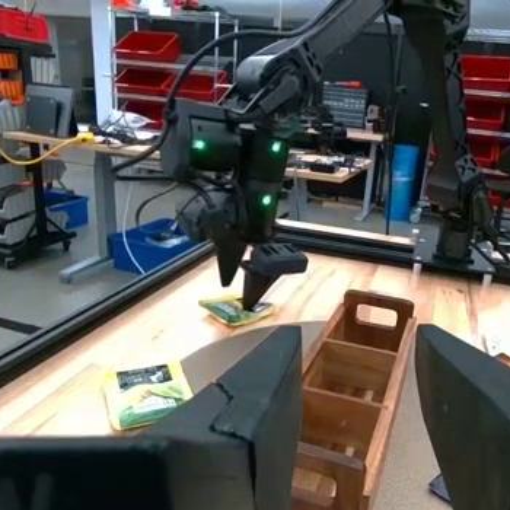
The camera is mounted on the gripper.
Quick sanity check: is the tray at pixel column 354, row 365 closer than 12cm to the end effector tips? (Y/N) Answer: N
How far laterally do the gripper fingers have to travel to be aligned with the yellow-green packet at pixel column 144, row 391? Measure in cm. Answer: 15.5cm left
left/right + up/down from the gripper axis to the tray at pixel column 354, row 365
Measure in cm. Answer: 2.0cm right; 16.4cm down
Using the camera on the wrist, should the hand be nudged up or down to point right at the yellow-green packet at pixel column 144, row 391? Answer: down
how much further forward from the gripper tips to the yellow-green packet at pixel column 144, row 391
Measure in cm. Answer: 23.4cm
